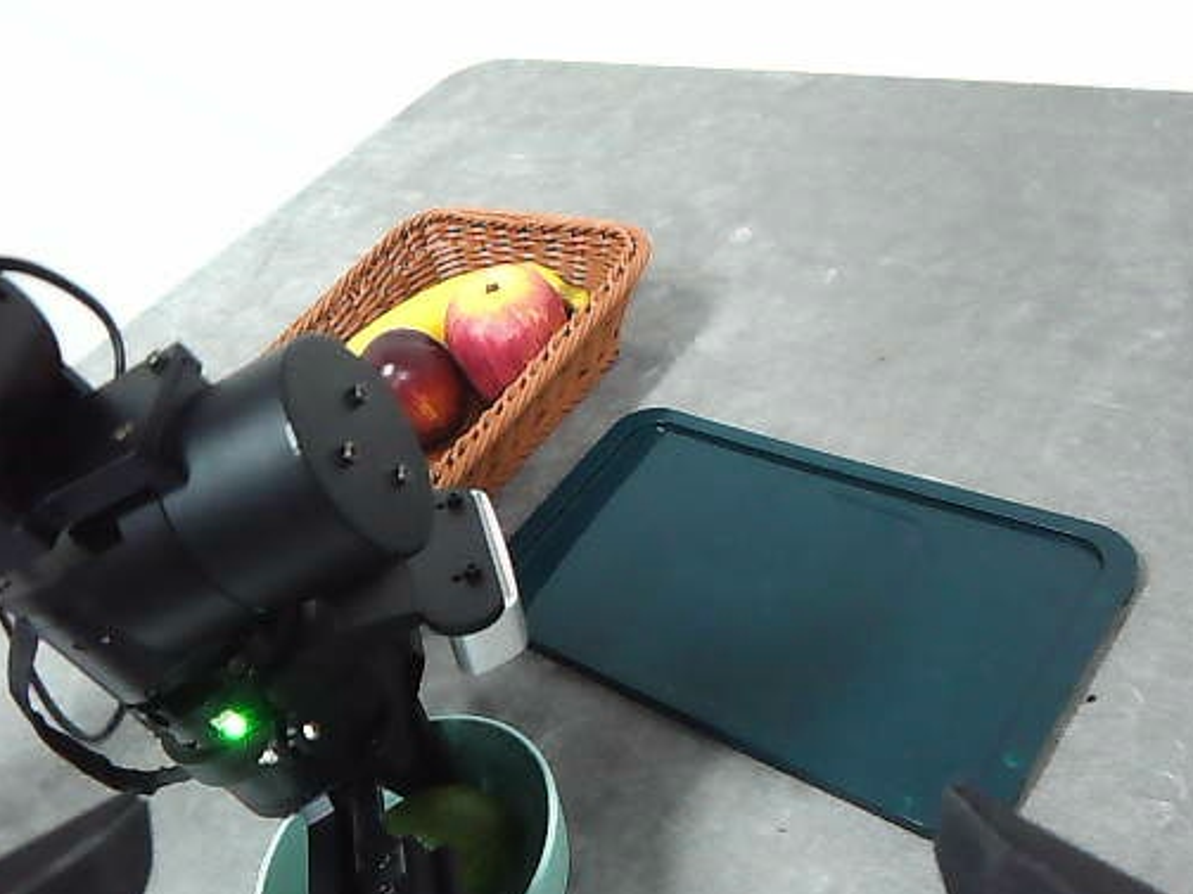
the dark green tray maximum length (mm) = 270
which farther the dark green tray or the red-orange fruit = red-orange fruit
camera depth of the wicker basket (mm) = 564
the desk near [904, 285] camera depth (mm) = 625
